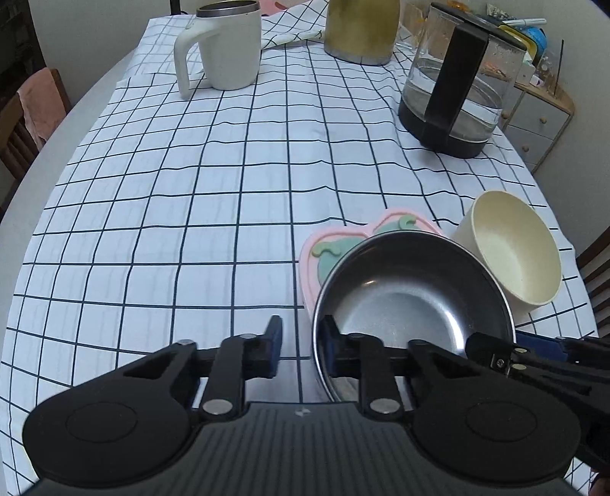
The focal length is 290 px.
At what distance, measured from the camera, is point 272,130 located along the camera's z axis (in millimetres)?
312

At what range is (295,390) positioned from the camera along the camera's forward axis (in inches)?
7.00

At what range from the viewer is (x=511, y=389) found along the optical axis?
0.180 feet

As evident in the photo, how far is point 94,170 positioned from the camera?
0.273 meters

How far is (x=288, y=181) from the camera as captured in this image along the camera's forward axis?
27.0 centimetres

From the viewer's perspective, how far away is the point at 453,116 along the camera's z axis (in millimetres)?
227

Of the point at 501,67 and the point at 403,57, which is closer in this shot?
the point at 501,67

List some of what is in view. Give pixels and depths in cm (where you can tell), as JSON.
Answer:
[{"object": "pink plate", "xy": [311, 263]}, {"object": "white mug", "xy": [225, 50], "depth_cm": 30.4}, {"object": "steel bowl", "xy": [412, 301], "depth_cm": 18.1}]

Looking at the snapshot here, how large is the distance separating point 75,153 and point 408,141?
17.81 inches

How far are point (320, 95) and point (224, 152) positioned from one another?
176mm

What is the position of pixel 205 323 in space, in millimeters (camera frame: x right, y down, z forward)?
(-71, 51, 198)

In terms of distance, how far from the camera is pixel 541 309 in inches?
8.38

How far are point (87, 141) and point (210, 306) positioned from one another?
0.332 meters

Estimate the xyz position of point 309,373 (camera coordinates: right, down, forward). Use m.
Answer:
(0.005, 0.082, 0.184)

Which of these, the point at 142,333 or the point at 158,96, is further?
the point at 158,96

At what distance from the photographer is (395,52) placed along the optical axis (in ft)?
1.625

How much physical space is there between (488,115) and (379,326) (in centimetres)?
30.0

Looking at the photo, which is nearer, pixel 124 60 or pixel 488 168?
pixel 488 168
